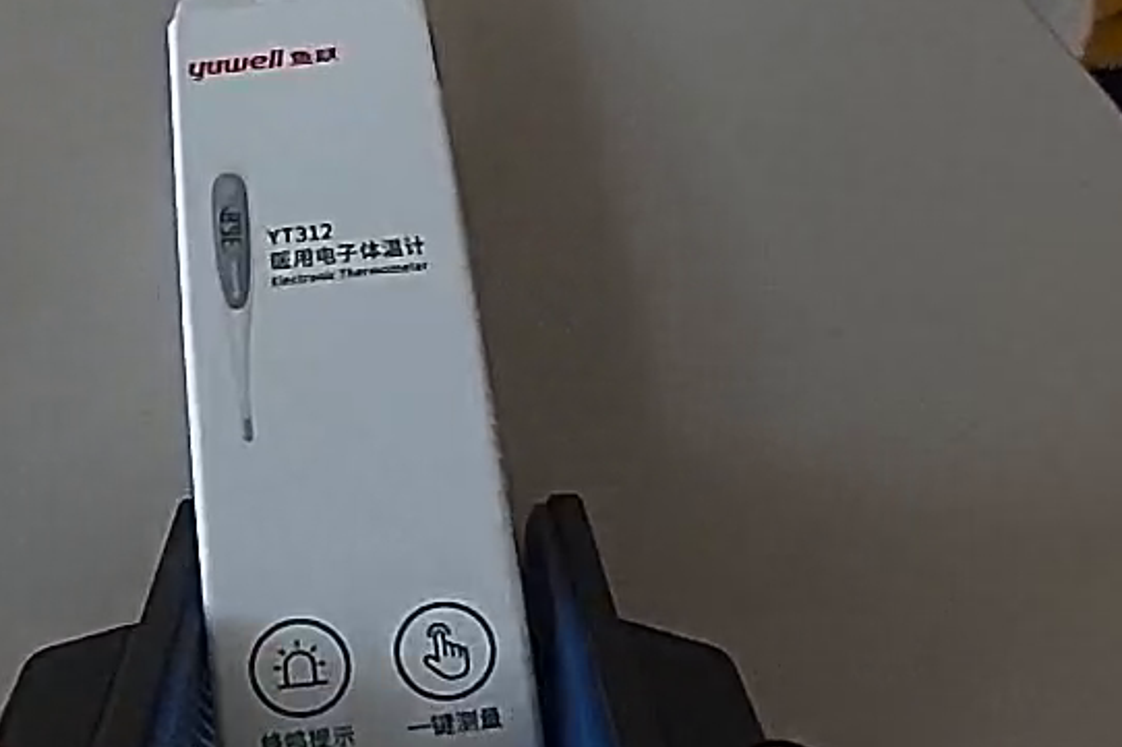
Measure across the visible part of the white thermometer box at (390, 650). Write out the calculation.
Real size ~ 2.5 cm
Endpoints: (215, 674), (524, 633)
Size in pixels = sqrt((524 - 215)**2 + (674 - 633)**2) = 312 px
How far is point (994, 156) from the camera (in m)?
0.147
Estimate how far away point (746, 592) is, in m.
0.126
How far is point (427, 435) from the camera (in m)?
0.107
